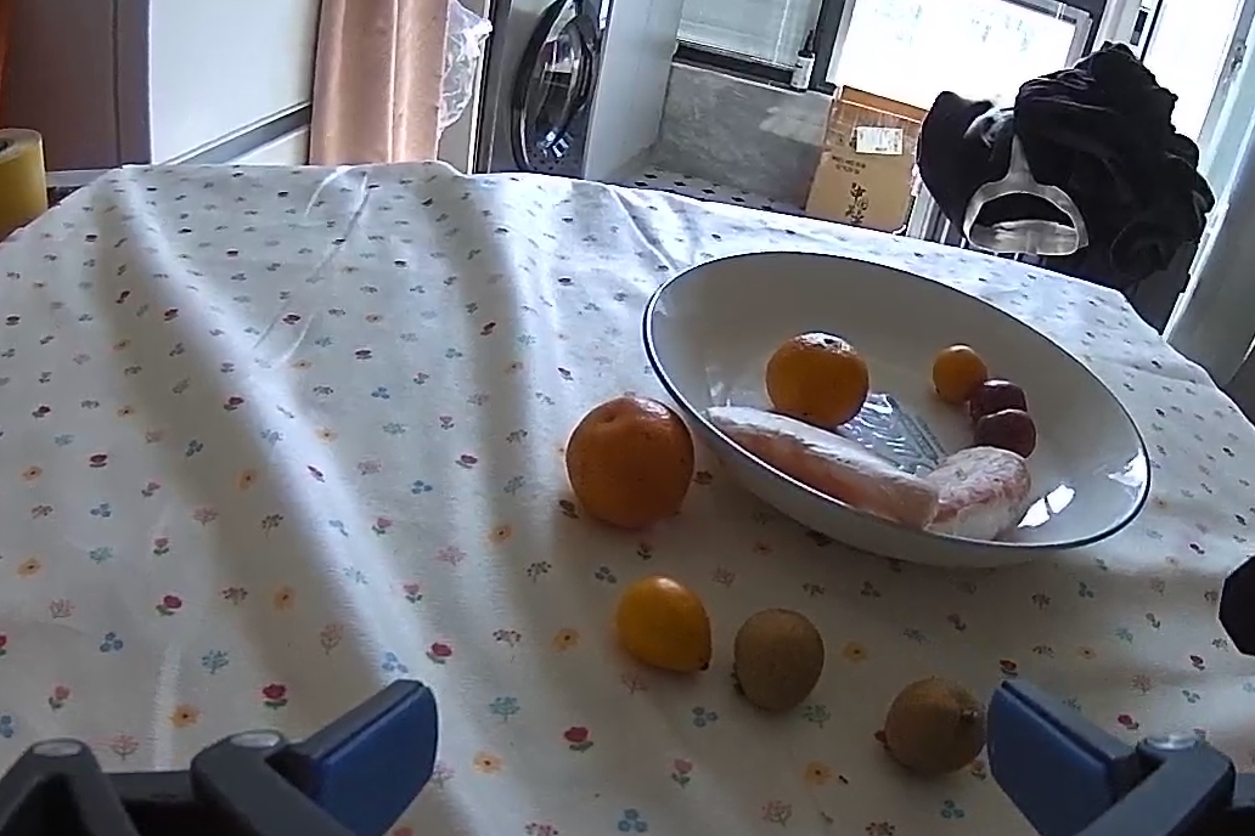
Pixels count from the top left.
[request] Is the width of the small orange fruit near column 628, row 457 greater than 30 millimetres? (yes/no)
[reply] Yes
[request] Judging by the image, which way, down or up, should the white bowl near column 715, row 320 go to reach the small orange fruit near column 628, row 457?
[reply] Down
